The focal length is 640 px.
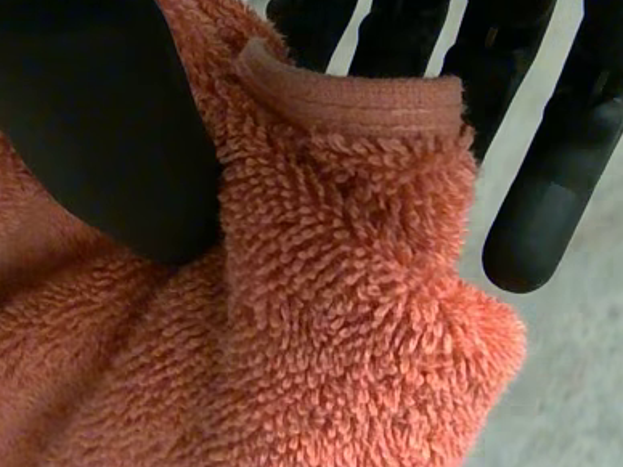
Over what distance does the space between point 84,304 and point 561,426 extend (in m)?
0.628

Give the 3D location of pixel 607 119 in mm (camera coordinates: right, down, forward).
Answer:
(59, -23, 126)

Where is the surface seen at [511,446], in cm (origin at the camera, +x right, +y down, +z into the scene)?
(20.9, 22.4, 64.4)

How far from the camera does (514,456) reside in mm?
640

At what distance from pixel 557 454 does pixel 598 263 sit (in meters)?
0.202

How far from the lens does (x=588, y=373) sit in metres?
0.628

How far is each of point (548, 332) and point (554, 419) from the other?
90 millimetres

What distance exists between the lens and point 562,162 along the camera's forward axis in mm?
127

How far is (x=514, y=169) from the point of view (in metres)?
0.730

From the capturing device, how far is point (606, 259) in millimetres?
653

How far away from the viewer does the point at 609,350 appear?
625mm

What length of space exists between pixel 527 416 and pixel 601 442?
0.074 m

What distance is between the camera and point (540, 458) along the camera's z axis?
627 mm

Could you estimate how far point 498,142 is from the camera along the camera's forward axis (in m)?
0.749

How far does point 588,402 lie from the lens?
24.43 inches

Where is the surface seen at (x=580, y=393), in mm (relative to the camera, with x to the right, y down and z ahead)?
(274, 163, 627)
